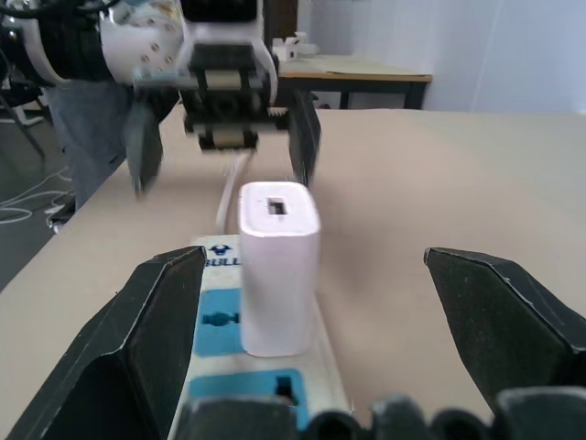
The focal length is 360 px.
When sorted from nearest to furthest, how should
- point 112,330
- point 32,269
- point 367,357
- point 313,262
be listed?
1. point 112,330
2. point 313,262
3. point 367,357
4. point 32,269

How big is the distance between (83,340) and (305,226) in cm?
6.7

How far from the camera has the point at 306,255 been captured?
0.365ft

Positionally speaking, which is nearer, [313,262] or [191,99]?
[313,262]

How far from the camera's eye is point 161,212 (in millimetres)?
276

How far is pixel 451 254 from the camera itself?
91 mm

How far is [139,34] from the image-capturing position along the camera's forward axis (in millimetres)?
252

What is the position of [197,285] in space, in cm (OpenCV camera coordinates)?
(-2.5, 1.8, 9.9)

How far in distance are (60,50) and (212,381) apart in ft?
0.909

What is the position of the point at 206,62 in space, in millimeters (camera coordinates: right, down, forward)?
(-43, -83, 191)

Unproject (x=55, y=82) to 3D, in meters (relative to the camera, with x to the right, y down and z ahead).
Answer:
(-0.190, -0.112, 0.292)

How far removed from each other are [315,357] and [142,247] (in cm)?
15.4

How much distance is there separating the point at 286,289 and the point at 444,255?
0.160 feet

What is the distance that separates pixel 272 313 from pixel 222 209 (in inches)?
6.79

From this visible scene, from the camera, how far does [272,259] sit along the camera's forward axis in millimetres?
109

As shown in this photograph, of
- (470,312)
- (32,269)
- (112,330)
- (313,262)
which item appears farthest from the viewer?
(32,269)

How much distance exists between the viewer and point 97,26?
25.9 cm

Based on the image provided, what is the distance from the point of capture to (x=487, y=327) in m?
0.075

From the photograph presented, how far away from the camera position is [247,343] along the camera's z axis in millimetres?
126

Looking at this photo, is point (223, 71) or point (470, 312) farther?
point (223, 71)

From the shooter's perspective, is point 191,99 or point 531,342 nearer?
point 531,342

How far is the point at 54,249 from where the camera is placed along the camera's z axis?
231 millimetres

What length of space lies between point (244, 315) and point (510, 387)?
8.0 cm
